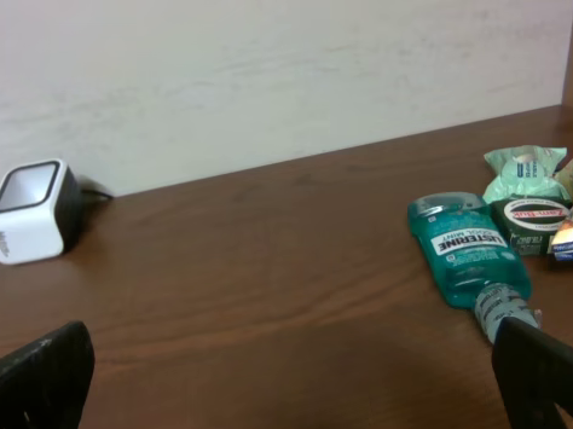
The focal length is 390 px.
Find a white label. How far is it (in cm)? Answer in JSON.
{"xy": [469, 237], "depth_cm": 33.5}
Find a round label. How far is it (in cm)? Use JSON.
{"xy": [537, 213], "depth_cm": 36.7}
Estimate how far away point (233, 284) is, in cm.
38.4
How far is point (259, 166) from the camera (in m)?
0.610
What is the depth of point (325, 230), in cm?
43.9
